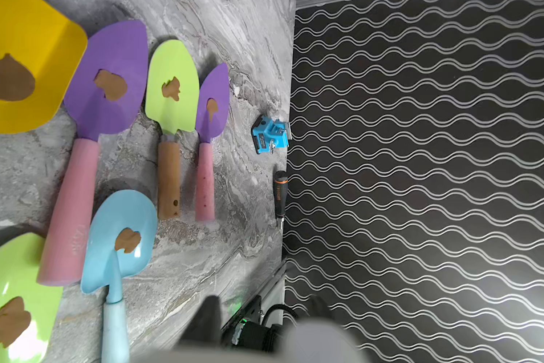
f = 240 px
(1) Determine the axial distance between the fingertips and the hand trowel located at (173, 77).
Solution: 24.4 cm ahead.
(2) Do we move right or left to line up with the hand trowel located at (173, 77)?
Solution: For the hand trowel located at (173, 77), it's left.
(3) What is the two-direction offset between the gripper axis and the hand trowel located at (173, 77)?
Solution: You'd move 11.3 cm to the left and 5.3 cm up.
